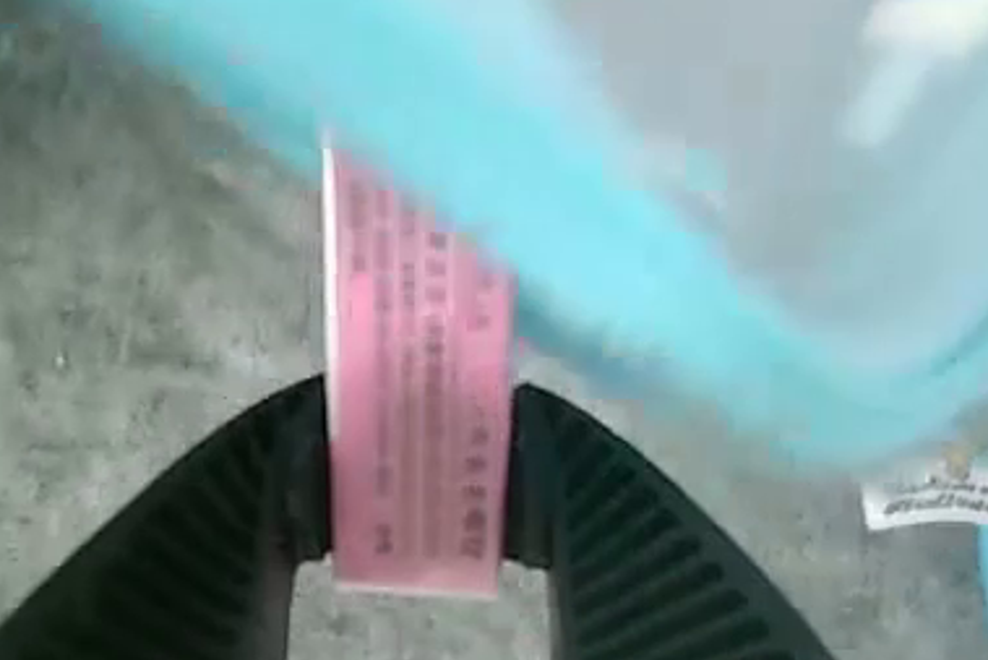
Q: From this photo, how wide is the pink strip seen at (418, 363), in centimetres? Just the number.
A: 1.9
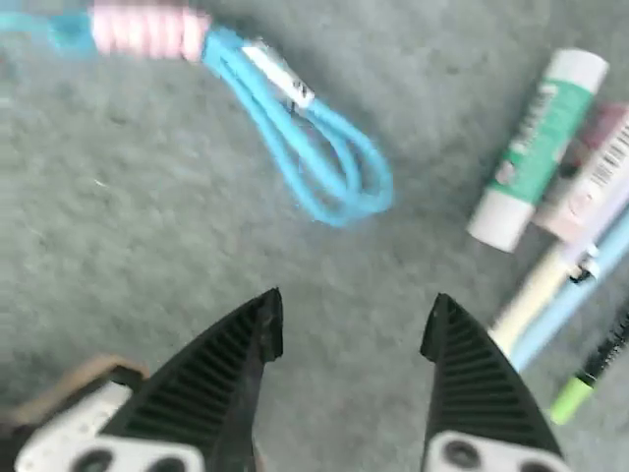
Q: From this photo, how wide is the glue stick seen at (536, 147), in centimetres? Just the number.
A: 2.1
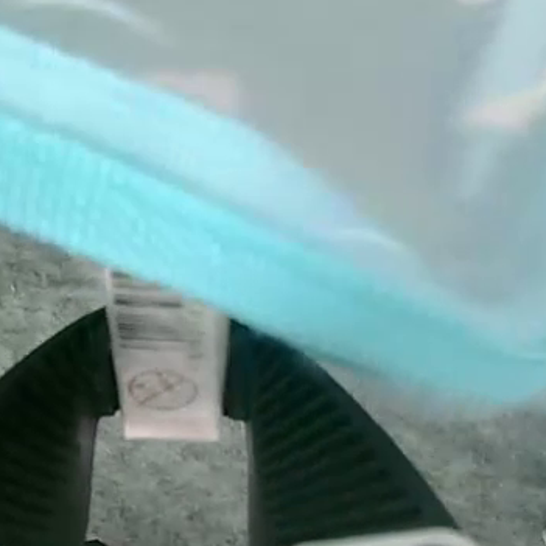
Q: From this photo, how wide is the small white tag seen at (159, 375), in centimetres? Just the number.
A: 1.8
